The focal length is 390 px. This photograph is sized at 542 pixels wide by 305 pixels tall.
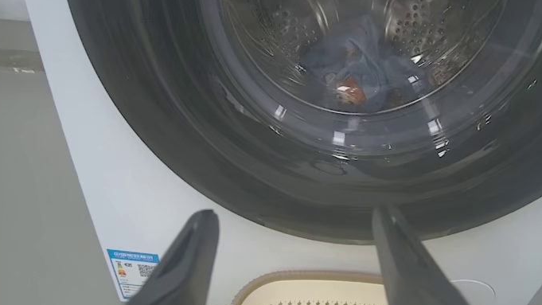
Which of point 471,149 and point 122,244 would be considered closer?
point 471,149

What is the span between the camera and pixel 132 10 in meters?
0.292

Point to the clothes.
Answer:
[359,61]

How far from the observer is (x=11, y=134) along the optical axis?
0.837m

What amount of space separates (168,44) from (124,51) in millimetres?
33

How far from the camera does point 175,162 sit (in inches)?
13.93

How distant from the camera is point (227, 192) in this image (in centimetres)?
36.8

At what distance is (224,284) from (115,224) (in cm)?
15.4

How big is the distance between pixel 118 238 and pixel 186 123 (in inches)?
8.40

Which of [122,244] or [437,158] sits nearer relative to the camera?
[437,158]

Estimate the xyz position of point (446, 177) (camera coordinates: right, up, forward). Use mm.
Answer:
(160, -23, 339)

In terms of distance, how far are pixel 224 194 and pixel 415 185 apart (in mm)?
178

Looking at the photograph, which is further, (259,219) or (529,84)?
(259,219)

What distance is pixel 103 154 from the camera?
397 mm

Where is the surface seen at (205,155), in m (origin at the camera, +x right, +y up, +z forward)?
(-0.057, -0.003, 0.349)

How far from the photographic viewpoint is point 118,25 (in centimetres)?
29.3

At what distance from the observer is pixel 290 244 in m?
0.448

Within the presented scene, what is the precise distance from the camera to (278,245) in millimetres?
450
